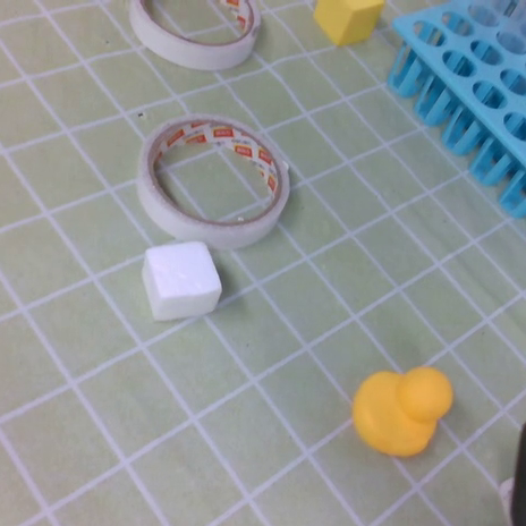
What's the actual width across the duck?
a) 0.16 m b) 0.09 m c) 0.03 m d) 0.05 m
d
